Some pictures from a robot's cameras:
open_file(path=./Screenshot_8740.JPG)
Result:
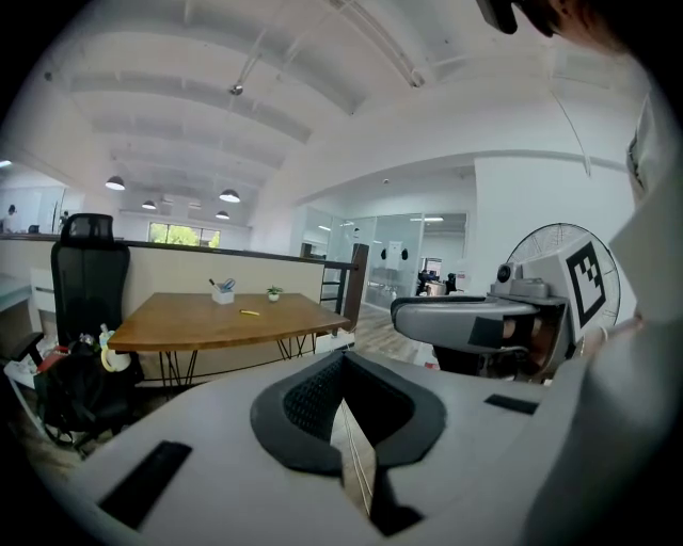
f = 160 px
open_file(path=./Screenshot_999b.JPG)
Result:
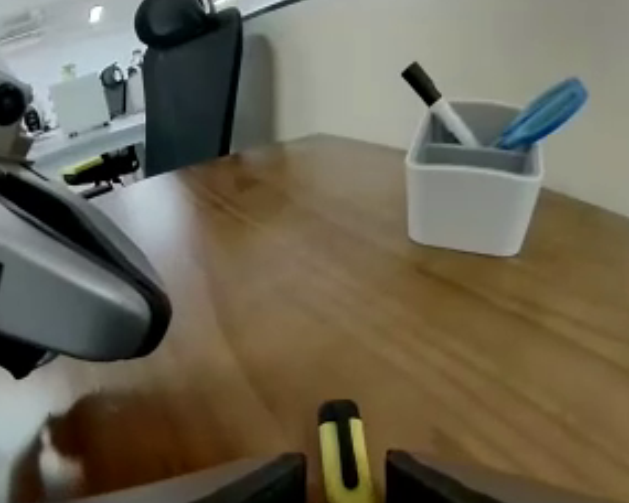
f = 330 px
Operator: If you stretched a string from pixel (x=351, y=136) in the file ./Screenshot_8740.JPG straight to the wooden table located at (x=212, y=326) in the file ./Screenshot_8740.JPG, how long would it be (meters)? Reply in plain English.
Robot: The estimated distance from the wooden table located at (x=212, y=326) in the file ./Screenshot_8740.JPG to pixel (x=351, y=136) in the file ./Screenshot_8740.JPG is 2.92 m.
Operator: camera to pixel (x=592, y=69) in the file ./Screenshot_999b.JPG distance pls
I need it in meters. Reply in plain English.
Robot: The distance from the camera to pixel (x=592, y=69) in the file ./Screenshot_999b.JPG is 0.25 m.
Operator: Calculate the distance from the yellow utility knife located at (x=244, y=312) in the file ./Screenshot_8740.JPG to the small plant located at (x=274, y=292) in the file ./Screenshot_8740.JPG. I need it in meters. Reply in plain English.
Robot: The real-world distance between the yellow utility knife located at (x=244, y=312) in the file ./Screenshot_8740.JPG and the small plant located at (x=274, y=292) in the file ./Screenshot_8740.JPG is approximately 0.27 m.
